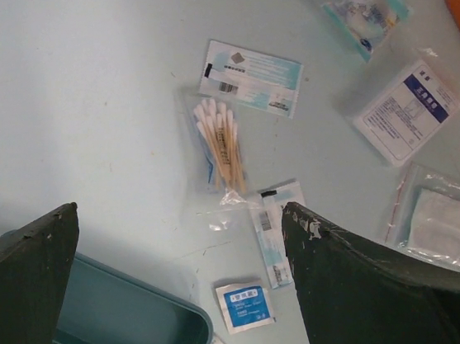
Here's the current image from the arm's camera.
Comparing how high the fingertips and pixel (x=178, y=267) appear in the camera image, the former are higher.
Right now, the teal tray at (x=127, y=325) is 24.2 centimetres from the gripper tips.
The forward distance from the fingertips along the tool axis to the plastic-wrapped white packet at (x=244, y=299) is 4.5 centimetres.
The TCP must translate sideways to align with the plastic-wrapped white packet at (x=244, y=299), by 6.3 centimetres right.
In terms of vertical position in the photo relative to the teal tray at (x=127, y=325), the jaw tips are further up.
